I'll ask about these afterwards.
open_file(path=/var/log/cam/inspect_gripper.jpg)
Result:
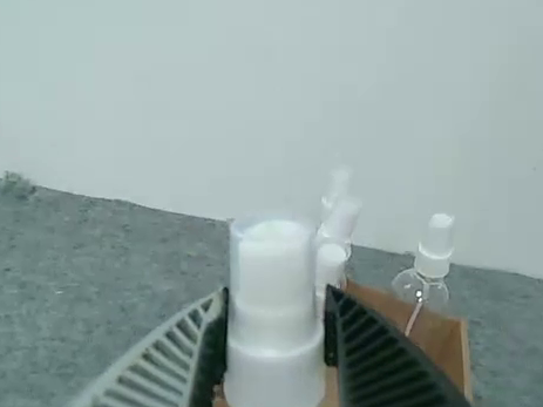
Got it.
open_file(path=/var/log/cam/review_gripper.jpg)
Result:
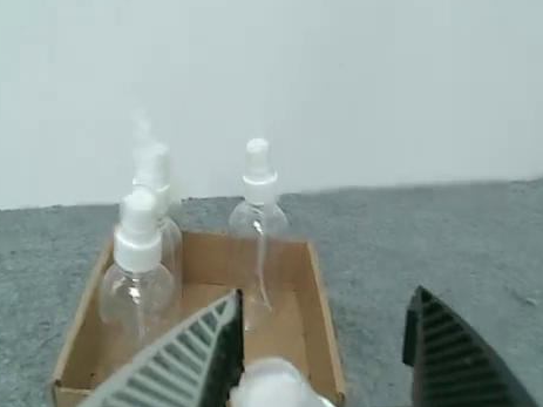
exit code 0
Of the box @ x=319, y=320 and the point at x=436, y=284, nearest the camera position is the box @ x=319, y=320.
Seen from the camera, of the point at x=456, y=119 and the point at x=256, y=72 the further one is the point at x=456, y=119.
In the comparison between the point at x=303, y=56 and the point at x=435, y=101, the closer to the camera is the point at x=303, y=56.
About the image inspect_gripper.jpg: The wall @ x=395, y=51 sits 50.7 centimetres from the camera.
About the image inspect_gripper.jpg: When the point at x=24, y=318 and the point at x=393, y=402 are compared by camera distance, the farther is the point at x=24, y=318.
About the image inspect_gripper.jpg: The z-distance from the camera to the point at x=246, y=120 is 54.5 centimetres.
